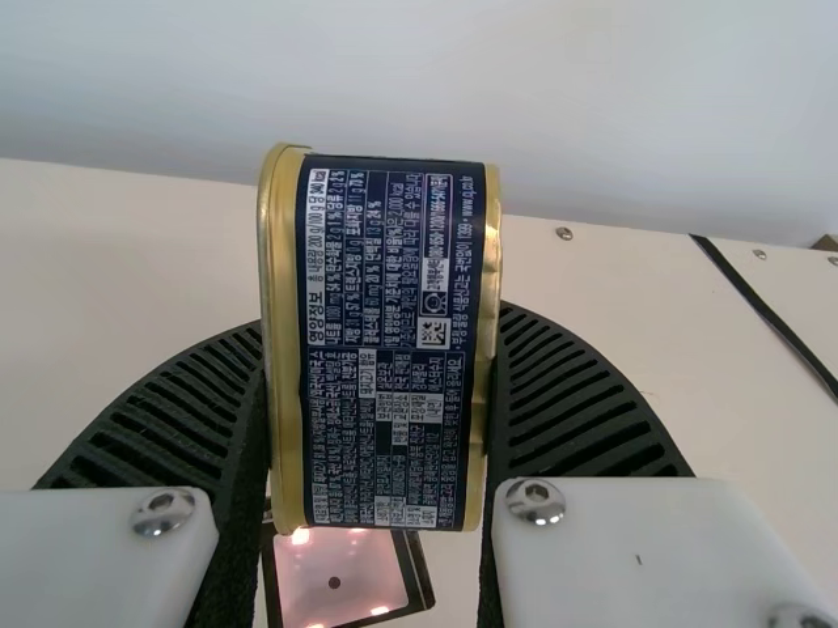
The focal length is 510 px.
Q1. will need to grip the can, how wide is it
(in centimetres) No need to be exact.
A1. 5 cm.

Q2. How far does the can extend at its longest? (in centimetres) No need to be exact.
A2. 8 cm.

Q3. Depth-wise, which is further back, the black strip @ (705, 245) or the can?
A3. The black strip.

